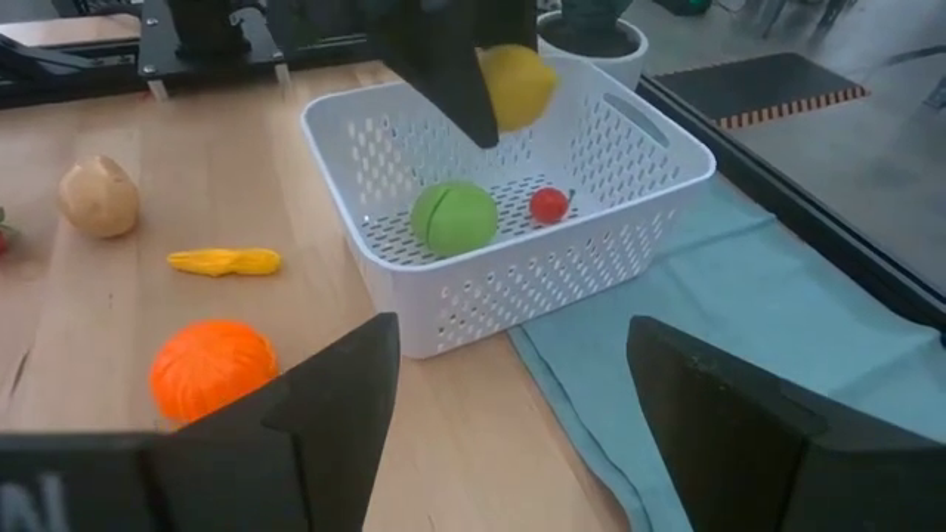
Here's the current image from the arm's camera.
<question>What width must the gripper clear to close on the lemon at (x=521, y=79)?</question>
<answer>about 3.5 cm</answer>
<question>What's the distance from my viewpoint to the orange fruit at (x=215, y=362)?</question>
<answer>about 21.6 cm</answer>
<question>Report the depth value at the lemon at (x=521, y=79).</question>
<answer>about 24.1 cm</answer>
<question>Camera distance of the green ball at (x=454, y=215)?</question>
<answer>about 28.6 cm</answer>
